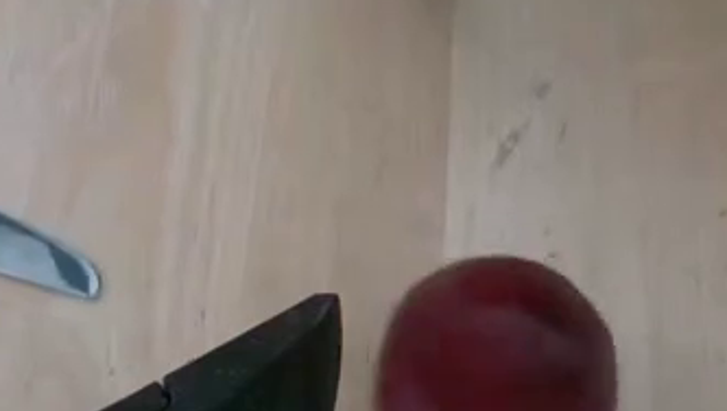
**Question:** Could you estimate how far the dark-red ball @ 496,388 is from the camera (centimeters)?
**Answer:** about 11.8 cm

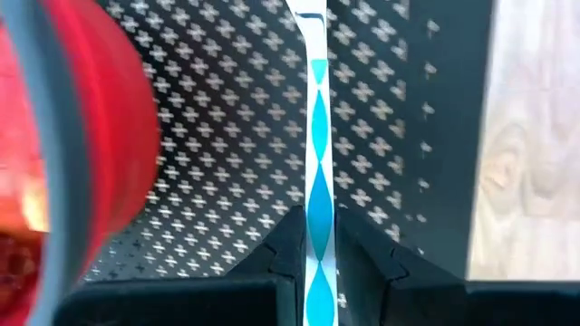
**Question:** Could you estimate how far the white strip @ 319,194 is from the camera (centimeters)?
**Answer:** about 10.0 cm

